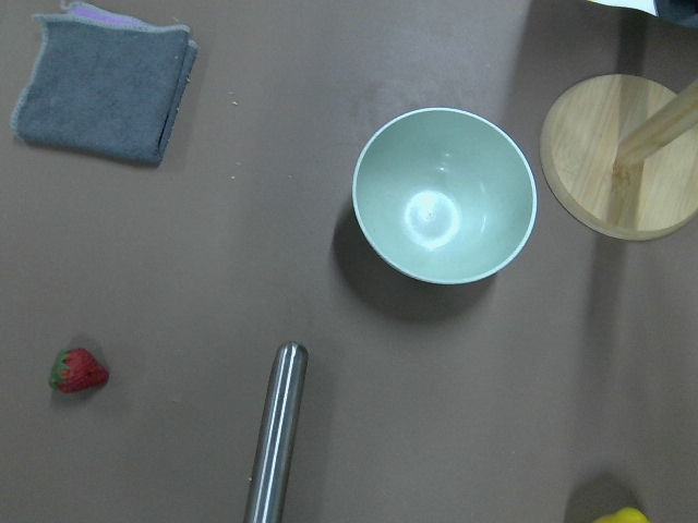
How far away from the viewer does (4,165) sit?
1.349 feet

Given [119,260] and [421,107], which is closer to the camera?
[119,260]

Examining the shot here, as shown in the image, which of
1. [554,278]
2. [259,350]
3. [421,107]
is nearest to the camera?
[259,350]

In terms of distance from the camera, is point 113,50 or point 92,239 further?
point 113,50

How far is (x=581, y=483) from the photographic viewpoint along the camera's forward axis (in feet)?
1.24

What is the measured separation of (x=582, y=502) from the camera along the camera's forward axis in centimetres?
37.4

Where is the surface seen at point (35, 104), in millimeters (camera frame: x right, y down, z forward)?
(-258, -128, 412)

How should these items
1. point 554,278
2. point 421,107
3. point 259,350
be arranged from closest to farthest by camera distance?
point 259,350, point 554,278, point 421,107

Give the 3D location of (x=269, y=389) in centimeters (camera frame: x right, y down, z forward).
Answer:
(-5.8, 9.5, 36.7)

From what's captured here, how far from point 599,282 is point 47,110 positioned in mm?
473

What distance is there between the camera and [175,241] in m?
0.40

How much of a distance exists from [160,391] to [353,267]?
174mm

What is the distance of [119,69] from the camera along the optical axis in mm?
425

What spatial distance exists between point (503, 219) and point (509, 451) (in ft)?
0.58

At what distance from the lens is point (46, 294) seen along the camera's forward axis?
0.39 metres

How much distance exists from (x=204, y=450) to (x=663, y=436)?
34.9 cm

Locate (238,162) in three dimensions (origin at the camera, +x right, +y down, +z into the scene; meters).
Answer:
(-0.093, -0.081, 0.421)

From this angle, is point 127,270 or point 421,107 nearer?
point 127,270

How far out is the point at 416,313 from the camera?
1.311 feet

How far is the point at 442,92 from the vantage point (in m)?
0.45

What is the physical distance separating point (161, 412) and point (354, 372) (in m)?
0.15

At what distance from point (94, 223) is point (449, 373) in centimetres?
30.5

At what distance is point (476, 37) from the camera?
460 millimetres
